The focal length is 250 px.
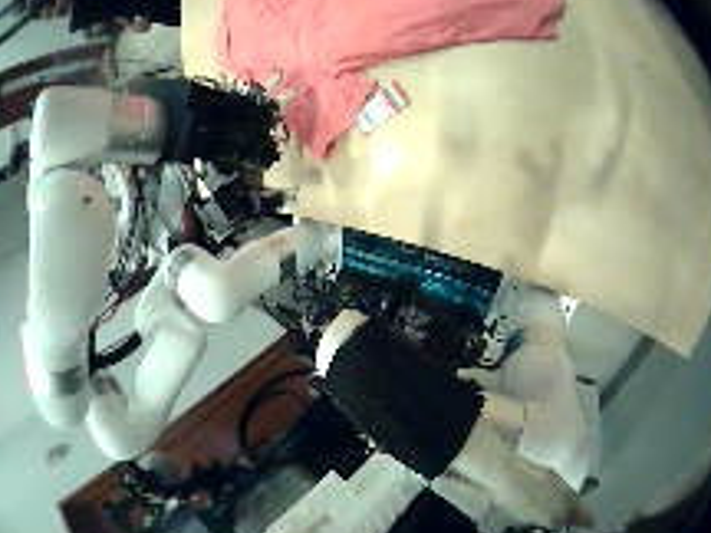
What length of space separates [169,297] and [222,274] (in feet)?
0.330

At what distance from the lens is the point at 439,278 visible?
18.55 inches

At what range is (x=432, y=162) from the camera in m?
0.349

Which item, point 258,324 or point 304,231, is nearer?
point 304,231

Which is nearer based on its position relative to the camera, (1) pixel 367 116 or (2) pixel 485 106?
(2) pixel 485 106

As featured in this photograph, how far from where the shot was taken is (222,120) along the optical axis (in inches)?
8.80

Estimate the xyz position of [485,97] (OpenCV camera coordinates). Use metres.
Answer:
(0.178, -0.218, 0.274)

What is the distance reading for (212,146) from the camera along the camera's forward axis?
0.226m

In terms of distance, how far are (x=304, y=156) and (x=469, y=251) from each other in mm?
334

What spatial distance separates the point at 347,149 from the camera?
15.88 inches

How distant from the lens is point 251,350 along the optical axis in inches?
65.40

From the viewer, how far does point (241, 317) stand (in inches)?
76.45

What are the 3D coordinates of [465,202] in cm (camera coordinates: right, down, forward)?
(16.1, -9.2, 34.9)

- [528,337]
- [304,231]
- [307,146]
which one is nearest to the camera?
[528,337]

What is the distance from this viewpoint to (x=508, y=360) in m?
0.267

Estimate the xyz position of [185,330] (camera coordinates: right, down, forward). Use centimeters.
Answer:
(-24.7, 9.4, 30.4)

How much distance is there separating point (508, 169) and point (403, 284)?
0.291 m

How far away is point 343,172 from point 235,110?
8.70 inches

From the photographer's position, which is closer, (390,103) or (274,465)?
(390,103)

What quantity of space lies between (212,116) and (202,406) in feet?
5.515

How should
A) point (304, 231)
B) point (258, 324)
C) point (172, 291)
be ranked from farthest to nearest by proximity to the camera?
point (258, 324) > point (304, 231) > point (172, 291)

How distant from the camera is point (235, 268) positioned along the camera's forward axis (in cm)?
35.9

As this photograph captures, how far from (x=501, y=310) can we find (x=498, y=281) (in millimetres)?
51
